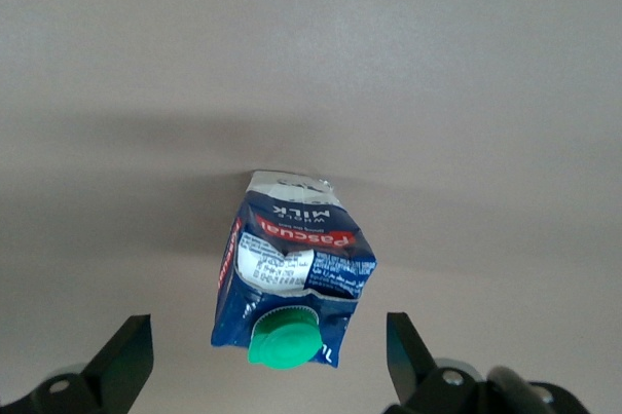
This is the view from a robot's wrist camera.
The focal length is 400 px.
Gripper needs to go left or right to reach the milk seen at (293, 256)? Right, as far as I can tell.
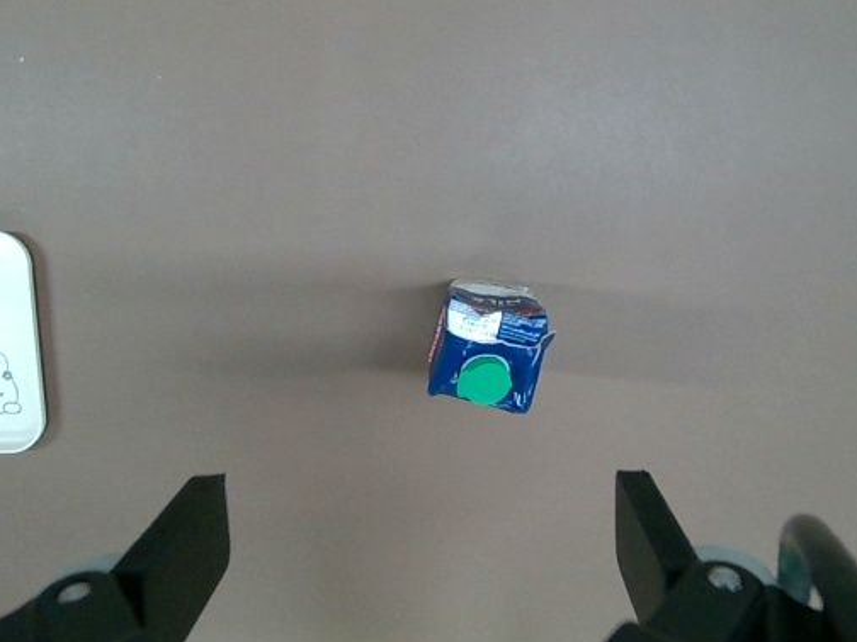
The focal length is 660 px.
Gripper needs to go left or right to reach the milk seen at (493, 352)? Right, as far as I can tell.
